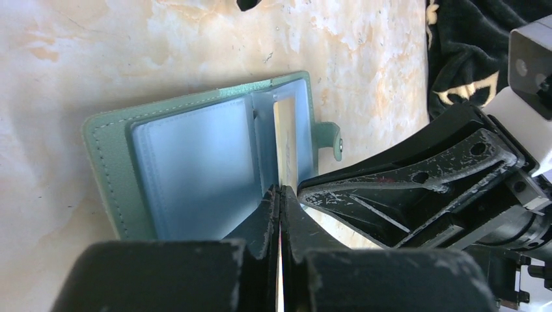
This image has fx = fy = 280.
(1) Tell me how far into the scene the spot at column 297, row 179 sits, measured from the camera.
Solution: About 197 mm from the camera.
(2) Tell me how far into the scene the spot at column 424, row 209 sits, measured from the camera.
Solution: About 181 mm from the camera.
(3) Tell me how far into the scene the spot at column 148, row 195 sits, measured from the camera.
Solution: About 107 mm from the camera.
